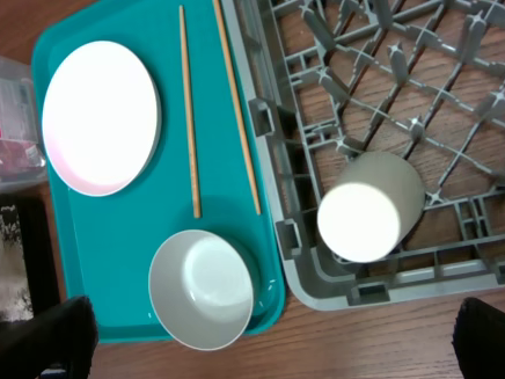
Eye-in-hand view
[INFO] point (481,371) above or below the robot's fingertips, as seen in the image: Below.
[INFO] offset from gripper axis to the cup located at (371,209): 63 mm to the right, 49 mm down.
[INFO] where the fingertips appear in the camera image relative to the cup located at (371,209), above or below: Below.
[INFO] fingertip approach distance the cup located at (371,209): 144 mm.
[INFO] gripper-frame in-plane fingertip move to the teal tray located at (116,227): 199 mm to the left, 179 mm down.
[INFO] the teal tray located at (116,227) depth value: 470 mm.
